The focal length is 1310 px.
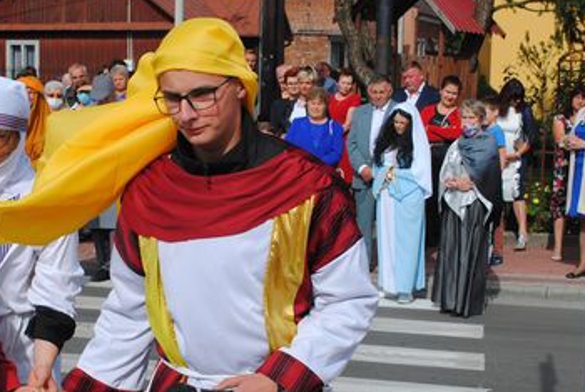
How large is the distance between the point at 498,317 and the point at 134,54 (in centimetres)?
4683

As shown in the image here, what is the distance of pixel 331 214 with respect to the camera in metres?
3.27

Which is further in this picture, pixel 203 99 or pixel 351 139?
pixel 351 139

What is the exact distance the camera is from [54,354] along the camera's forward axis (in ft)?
12.8

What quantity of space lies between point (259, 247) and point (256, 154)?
0.86 ft

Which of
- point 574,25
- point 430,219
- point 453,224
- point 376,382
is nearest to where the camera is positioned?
point 376,382

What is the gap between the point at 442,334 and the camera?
10294 millimetres

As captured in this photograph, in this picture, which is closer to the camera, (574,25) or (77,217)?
(77,217)

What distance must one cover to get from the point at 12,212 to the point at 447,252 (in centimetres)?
798

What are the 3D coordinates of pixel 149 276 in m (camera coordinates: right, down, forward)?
(-0.36, 0.20, 3.31)

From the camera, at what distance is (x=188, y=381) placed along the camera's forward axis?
10.9 feet

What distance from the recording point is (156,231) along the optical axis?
329 cm

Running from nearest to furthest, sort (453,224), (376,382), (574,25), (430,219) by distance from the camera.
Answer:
(376,382), (453,224), (430,219), (574,25)

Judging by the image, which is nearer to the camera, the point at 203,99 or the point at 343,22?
the point at 203,99

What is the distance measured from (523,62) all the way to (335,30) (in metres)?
33.6

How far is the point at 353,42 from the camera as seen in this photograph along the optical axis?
68.6 ft

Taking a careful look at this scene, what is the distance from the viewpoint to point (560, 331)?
10587 mm

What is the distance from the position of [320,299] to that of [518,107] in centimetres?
1195

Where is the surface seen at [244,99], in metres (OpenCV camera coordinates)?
(-0.12, -0.25, 3.34)

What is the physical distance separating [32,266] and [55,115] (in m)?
0.48

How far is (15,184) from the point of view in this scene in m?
4.07

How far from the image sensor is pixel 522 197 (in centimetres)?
1452

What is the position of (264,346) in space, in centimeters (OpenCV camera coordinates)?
(-7, 38, 326)
